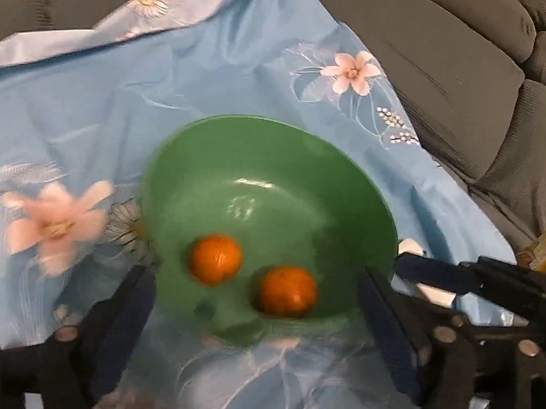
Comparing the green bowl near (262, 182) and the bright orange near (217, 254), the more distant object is the green bowl.
